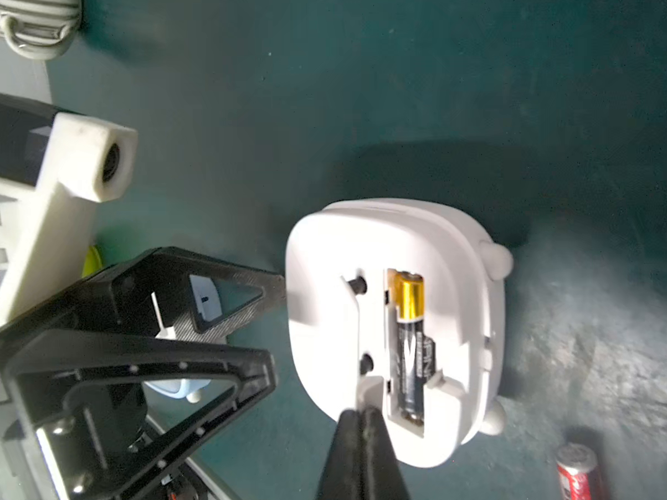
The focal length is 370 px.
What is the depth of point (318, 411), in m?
0.24
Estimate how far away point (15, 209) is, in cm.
15.9
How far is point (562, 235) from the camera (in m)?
0.13
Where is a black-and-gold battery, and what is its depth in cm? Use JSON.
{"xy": [415, 349], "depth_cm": 13.6}
